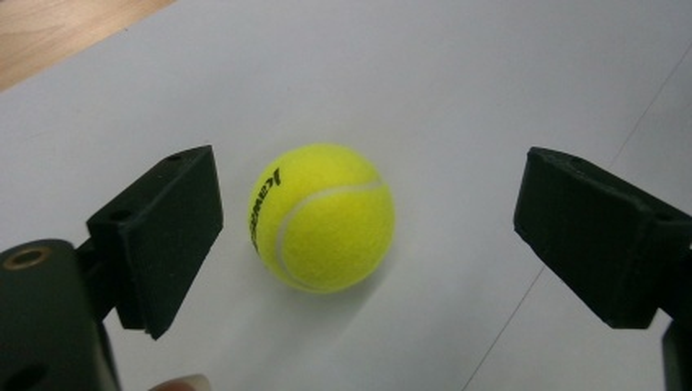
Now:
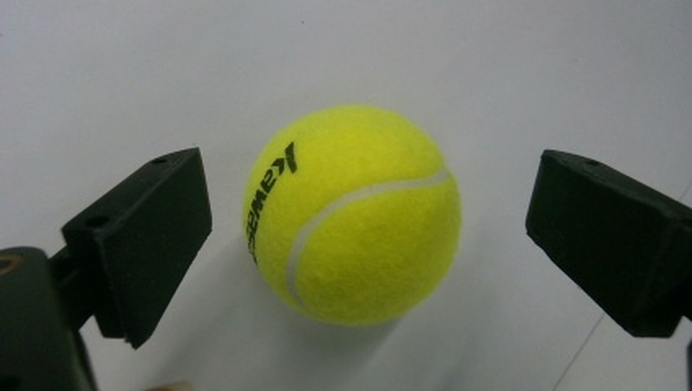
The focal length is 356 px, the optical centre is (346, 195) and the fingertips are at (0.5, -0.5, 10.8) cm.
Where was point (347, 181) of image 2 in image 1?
[310, 187]
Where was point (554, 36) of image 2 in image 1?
[479, 87]
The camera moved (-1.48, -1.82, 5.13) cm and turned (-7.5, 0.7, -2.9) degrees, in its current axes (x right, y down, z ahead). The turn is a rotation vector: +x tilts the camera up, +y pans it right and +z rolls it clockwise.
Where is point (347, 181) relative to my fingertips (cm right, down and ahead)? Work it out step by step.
Match in image 1: (310, 187)
Lens distortion: small
With the camera's turn undone = (310, 187) rotated by (7.5, -0.7, 2.9) degrees = (307, 138)
Disparity in y = 138 - 181 = -43 px
Pixels from centre = 138 - 195 = -57 px
Depth = (focal length * move down - pixels from centre * move ahead) / disparity = (356 * (-1.82) - (-57) * 5.13) / (-43) = (-647.92 - (-292.41)) / (-43) = -355.51 / (-43) = 8.3 cm
Right of the camera = (x - centre x) * depth / focal length = (347 - 346) * 8.3 / 356 = 0.0 cm
Down from the camera = (y - centre y) * depth / focal length = (181 - 195) * 8.3 / 356 = -0.3 cm
From the fingertips = (right, down, depth) - fingertips = (0.0, -0.3, 8.3) - (0.5, -0.5, 10.8) = (-0.5, 0.2, -2.5) cm
If I closed now, would that point be between the fingertips? yes
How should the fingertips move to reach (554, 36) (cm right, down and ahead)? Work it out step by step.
Match in image 1: (479, 87)
Lens distortion: small
With the camera's turn undone = (479, 87) rotated by (7.5, -0.7, 2.9) degrees = (487, 42)
Disparity in x = 487 - 554 = -67 px
Pixels from centre = 487 - 346 = 141 px
Depth = (focal length * move right - pixels from centre * move ahead) / disparity = (356 * (-1.48) - 141 * 5.13) / (-67) = (-526.88 - 723.33) / (-67) = -1250.21 / (-67) = 18.7 cm
Right of the camera: about 11.1 cm
Down from the camera: about -8.5 cm
From the fingertips = (right, down, depth) - fingertips = (11.1, -8.5, 18.7) - (0.5, -0.5, 10.8) = (10.6, -8.0, 7.9) cm
If I closed now, would that point be between the fingertips? no
